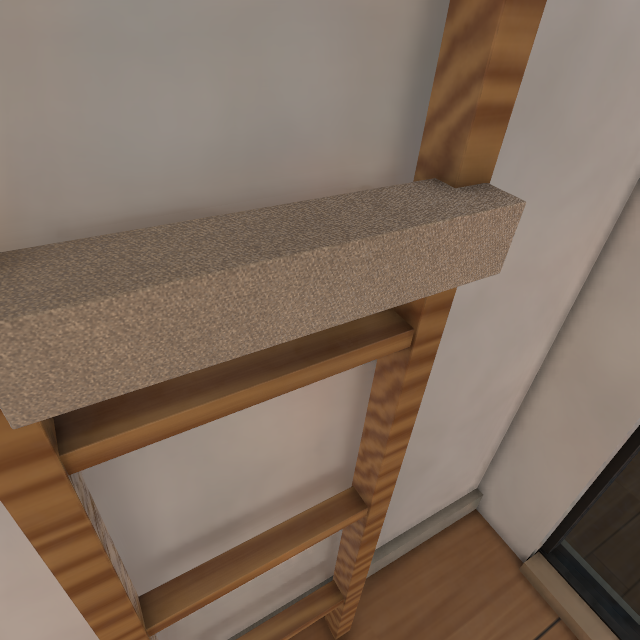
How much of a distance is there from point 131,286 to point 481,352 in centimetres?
82.0

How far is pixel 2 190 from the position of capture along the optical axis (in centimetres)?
34.4

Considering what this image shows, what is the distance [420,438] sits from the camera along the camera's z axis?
1036 mm

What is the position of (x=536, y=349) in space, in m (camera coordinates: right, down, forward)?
(0.532, 0.073, 1.089)

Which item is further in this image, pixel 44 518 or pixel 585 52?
pixel 585 52

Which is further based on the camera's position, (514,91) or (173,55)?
(514,91)

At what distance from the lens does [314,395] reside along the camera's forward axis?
28.21 inches

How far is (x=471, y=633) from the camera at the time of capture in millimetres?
1266

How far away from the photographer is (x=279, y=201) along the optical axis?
1.563 ft

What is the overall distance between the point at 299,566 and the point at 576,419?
0.790 metres

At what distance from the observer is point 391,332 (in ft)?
1.751

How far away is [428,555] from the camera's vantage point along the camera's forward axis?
1.430 m

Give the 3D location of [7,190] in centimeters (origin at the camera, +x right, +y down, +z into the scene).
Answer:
(-24.4, -10.1, 34.6)

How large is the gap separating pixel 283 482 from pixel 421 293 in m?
0.553

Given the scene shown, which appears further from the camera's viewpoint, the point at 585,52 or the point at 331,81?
the point at 585,52

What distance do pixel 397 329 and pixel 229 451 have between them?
0.337m

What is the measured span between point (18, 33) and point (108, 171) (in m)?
0.105

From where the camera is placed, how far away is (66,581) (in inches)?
18.40

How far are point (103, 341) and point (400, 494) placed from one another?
1.076 metres

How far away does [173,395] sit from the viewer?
434 millimetres

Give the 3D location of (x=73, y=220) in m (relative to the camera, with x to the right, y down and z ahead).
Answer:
(-0.213, -0.086, 0.382)

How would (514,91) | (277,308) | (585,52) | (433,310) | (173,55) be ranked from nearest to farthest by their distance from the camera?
(277,308) < (173,55) < (514,91) < (433,310) < (585,52)

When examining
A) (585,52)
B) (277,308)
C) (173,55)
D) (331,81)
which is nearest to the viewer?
(277,308)
